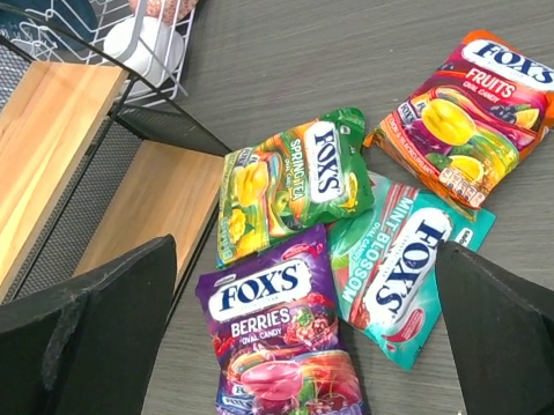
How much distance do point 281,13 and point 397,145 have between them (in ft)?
0.918

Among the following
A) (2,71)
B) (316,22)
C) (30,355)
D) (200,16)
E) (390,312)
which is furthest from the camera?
(2,71)

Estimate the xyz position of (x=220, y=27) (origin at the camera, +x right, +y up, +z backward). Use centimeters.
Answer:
(-7.5, 24.3, -60.9)

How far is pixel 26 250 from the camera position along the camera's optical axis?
0.339m

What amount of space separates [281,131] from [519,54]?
0.781 ft

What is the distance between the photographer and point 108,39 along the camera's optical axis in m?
0.582

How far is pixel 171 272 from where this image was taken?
0.495ft

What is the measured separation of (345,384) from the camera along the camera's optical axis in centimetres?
32.9

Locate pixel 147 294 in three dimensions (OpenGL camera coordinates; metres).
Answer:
(-0.035, -0.024, -0.128)

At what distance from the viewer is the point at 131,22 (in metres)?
0.574

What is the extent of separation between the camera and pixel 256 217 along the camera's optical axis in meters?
0.401

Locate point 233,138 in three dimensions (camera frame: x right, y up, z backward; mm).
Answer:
(-49, 78, -515)

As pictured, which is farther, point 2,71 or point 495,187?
point 2,71

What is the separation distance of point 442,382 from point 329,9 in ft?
1.365

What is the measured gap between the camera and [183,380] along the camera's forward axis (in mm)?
426

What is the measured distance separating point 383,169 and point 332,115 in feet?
0.244

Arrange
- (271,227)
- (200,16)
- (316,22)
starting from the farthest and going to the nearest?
1. (200,16)
2. (316,22)
3. (271,227)

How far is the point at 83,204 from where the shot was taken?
54.1cm

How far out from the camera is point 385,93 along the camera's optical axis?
17.27 inches

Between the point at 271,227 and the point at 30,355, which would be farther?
the point at 271,227

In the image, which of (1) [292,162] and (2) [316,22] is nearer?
(1) [292,162]

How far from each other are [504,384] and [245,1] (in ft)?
1.992

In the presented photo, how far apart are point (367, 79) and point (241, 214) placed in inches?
7.49
